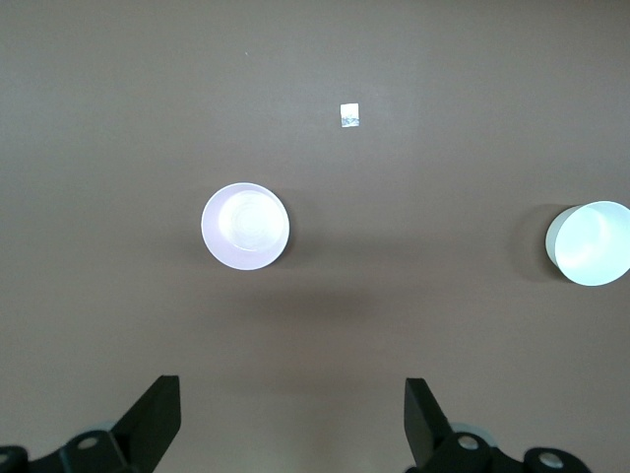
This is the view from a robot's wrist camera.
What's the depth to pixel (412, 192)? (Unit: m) approx. 0.544 metres
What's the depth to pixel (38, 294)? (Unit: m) approx. 0.582 metres
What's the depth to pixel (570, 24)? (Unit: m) approx. 0.494 metres
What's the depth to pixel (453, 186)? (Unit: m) approx. 0.542 metres
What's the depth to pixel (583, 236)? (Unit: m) approx. 0.536 metres
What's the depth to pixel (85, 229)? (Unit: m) approx. 0.559 metres
